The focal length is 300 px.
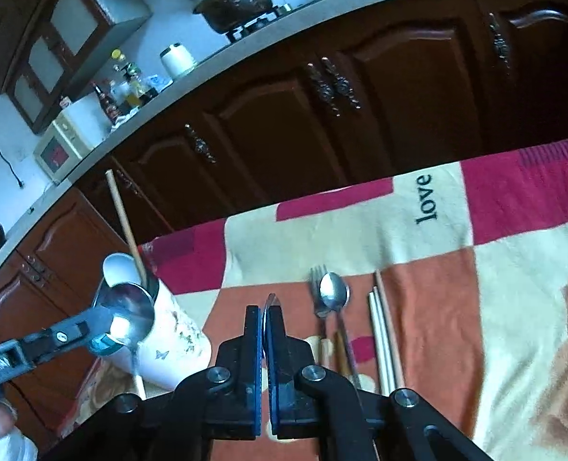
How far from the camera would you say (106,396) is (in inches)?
13.83

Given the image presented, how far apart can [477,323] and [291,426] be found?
9.03 inches

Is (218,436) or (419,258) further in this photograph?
(419,258)

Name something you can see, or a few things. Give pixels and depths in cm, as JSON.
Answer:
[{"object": "chopsticks", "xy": [385, 341], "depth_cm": 24.8}, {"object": "small spoon", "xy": [333, 293], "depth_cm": 31.5}]

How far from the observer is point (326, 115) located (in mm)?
682

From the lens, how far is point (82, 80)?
3.880 ft

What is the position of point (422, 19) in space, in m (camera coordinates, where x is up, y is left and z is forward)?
(0.437, -0.300, 0.452)

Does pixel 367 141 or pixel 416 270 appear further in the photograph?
pixel 367 141

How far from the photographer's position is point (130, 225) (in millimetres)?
1215

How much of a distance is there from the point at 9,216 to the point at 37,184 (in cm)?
28.7

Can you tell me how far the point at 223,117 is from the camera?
0.751 m

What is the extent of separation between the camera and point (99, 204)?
3.855 ft

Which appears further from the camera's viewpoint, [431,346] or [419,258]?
[419,258]

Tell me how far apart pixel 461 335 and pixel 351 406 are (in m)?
0.211

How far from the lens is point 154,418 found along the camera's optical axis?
5.9 cm

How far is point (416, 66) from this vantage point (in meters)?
0.533

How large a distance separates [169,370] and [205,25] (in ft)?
4.309

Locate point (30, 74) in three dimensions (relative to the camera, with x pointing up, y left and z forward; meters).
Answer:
(0.901, 1.369, 1.011)
